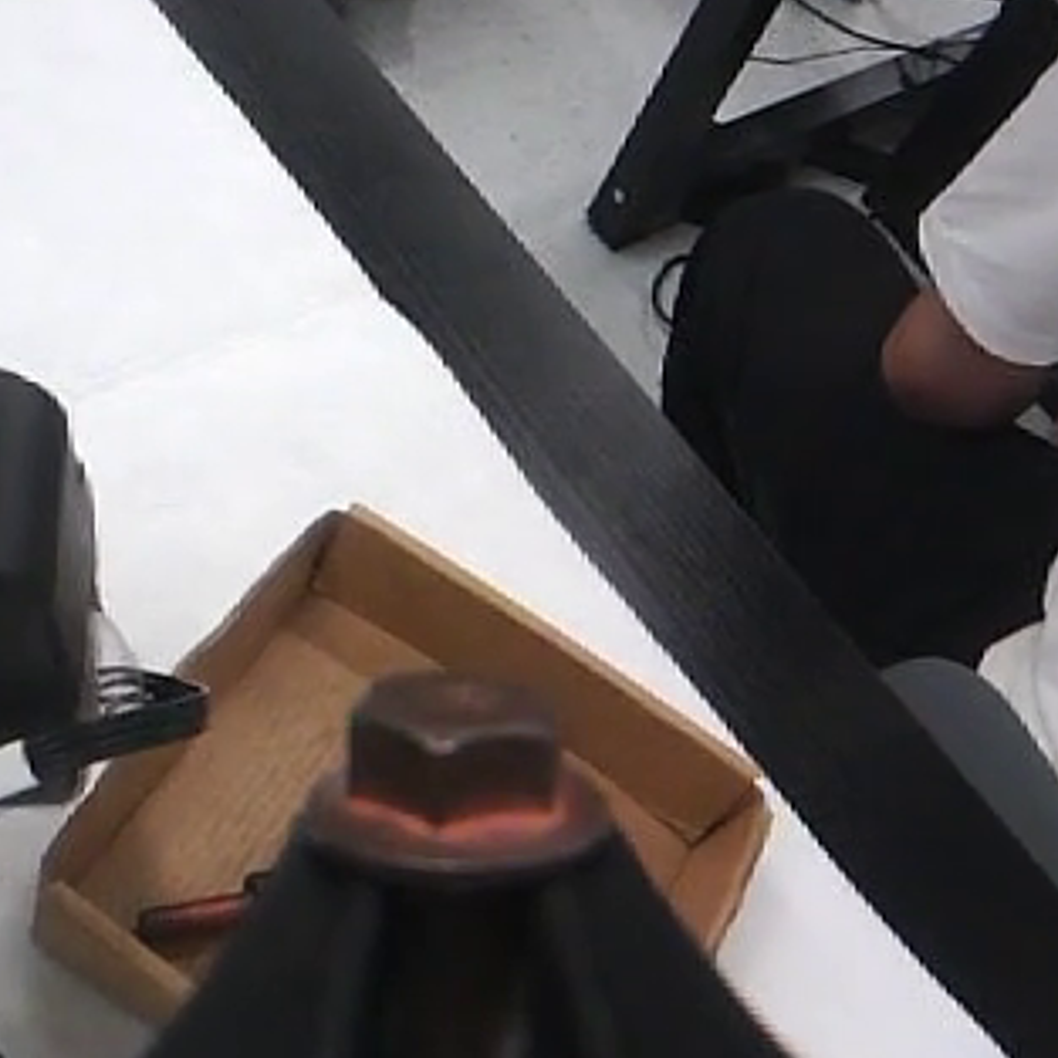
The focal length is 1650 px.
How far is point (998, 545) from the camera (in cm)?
86.0
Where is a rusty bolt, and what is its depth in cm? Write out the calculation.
Pixel: (447, 748)
Edge pixels: (349, 750), (556, 750)
Span in pixels = 556 − 349 = 207 px
Actual span ≈ 1.4 cm
Distance from the camera = focal length × actual span ÷ span in pixels = 1650 × 1.4 ÷ 207 = 11.2 cm
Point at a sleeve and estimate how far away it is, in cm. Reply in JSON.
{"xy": [1056, 231], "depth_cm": 69.4}
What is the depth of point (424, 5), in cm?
186.7
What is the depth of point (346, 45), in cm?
68.6
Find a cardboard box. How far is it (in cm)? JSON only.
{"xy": [359, 603], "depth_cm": 53.0}
